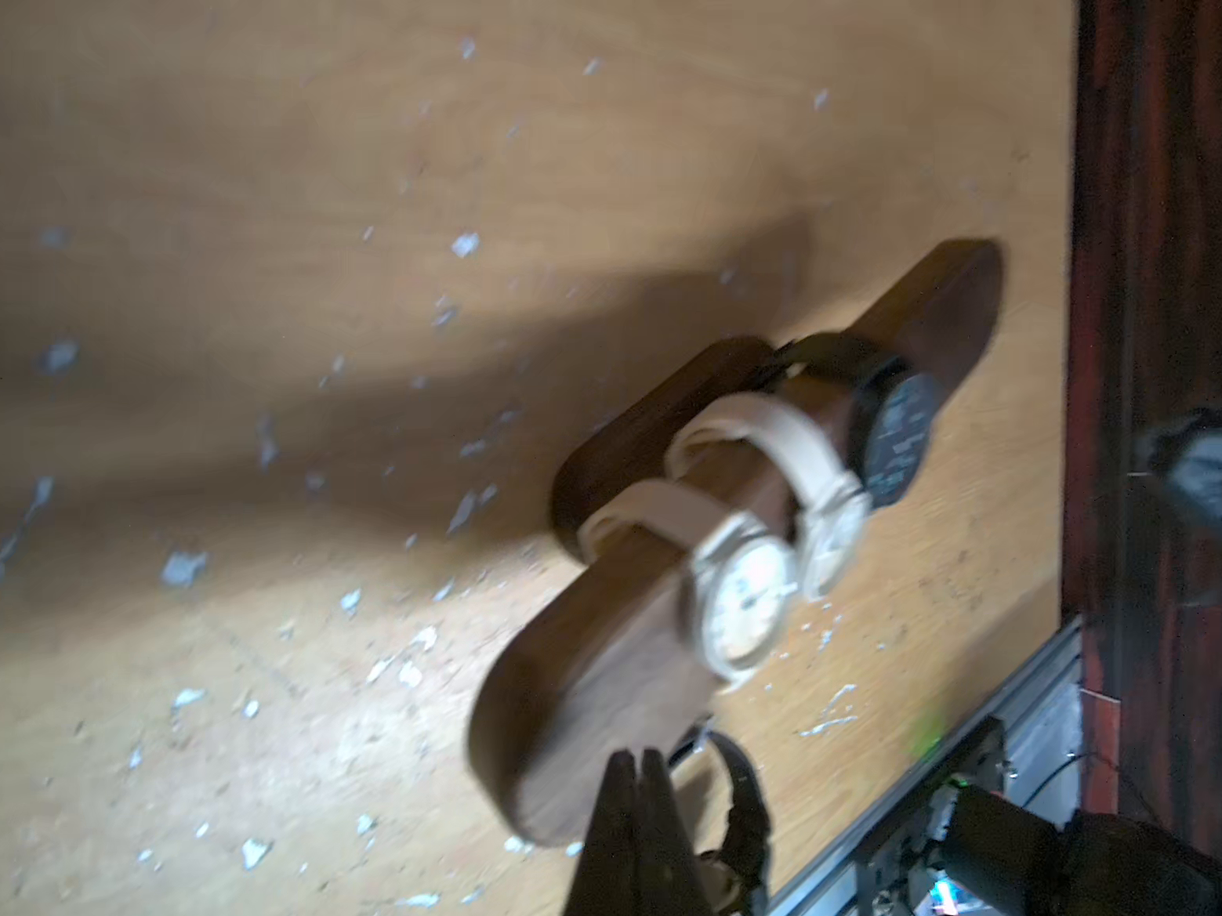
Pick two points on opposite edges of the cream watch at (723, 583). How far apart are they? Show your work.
True size ≈ 5.5 cm
Edge pixels: (621, 492), (782, 636)
Size in pixels = √((782 − 621)² + (636 − 492)²) = 216 px
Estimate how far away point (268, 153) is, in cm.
14.1
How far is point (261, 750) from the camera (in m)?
0.150
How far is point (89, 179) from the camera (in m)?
0.122
